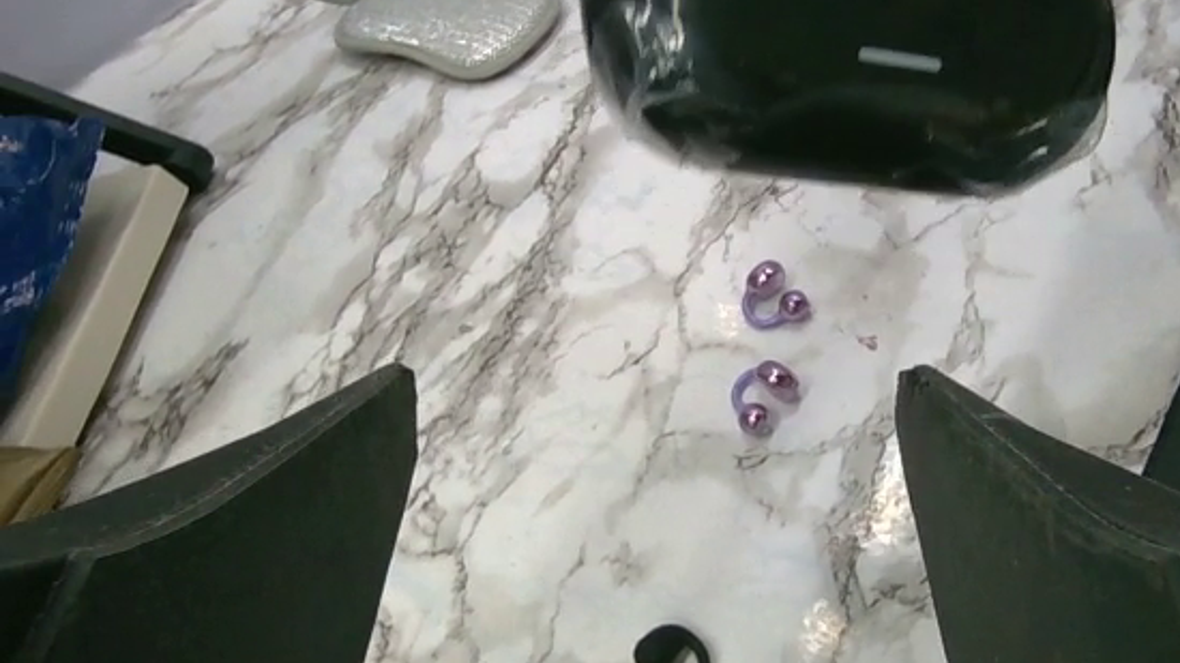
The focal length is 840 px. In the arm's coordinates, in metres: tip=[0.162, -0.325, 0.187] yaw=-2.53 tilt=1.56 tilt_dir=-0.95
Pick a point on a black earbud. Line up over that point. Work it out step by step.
Black earbud: at (666, 646)
Going straight down, the gripper lands at: (769, 657)
Gap right in the image ≈ -0.034 m
Gap up in the image ≈ 0.003 m
Image right, in the arm's axes = (cos(yaw), sin(yaw)) = (cos(-2.53), sin(-2.53)) = (-0.819, -0.574)
Image up, in the arm's axes = (-sin(yaw), cos(yaw)) = (0.574, -0.819)
Move = gap right × image right + gap up × image up = -0.034 × (-0.819, -0.574) + 0.003 × (0.574, -0.819) = (0.030, 0.017) m
Target = tip + move = (0.162, -0.325) + (0.030, 0.017) = (0.192, -0.308) m
Distance to move = √(0.030² + 0.017²) = 0.034 m
Lined up to begin with (within 0.02 m)? 0.034 ≥ 0.02, so no
